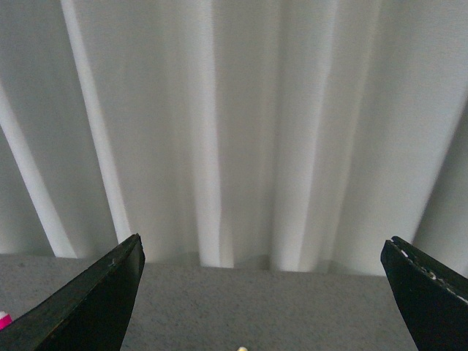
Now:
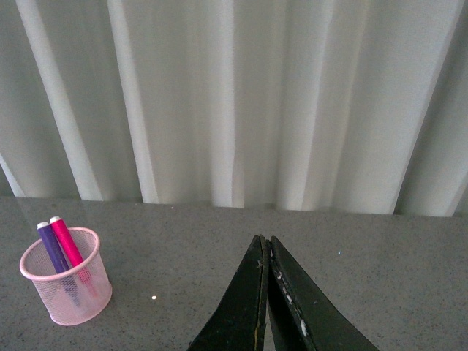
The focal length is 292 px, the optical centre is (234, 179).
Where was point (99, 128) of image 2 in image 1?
[71, 182]
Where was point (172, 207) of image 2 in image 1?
[153, 267]
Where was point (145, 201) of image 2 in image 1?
hidden
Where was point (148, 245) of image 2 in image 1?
hidden
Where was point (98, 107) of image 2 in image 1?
[69, 160]
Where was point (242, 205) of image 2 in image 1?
[231, 265]
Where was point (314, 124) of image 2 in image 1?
[310, 184]
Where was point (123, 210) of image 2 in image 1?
hidden
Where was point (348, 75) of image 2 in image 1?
[348, 129]
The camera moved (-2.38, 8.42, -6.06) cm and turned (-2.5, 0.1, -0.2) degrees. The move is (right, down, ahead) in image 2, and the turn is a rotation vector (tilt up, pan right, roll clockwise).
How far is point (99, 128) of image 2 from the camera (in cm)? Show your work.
Same point in image 1: (71, 182)
Lens distortion: small
Corrected for the turn = (71, 182) rotated by (2.5, -0.1, 0.2) degrees = (70, 169)
Shift in y = 169 - 128 = 41 px
Pixels from centre = 169 - 179 = -10 px
Depth = (focal length * move down - pixels from centre * move ahead) / shift = (292 * 8.42 - (-10) * (-6.06)) / 41 = (2458.64 - 60.6) / 41 = 2398.04 / 41 = 58.5 cm
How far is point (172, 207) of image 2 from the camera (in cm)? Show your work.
Same point in image 1: (153, 267)
Lens distortion: small
Corrected for the turn = (153, 267) rotated by (2.5, -0.1, 0.2) degrees = (153, 253)
Shift in y = 253 - 207 = 46 px
Pixels from centre = 253 - 179 = 74 px
Depth = (focal length * move down - pixels from centre * move ahead) / shift = (292 * 8.42 - 74 * (-6.06)) / 46 = (2458.64 - (-448.44)) / 46 = 2907.08 / 46 = 63.2 cm
